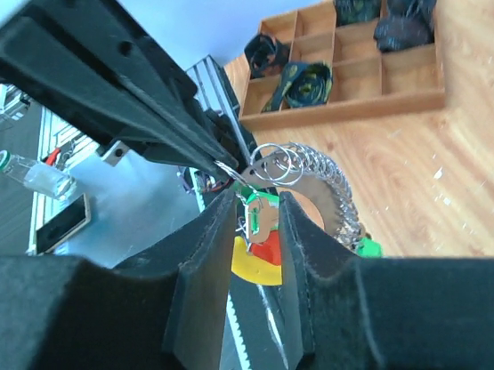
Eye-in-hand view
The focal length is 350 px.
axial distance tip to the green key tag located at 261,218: 1.4 centimetres
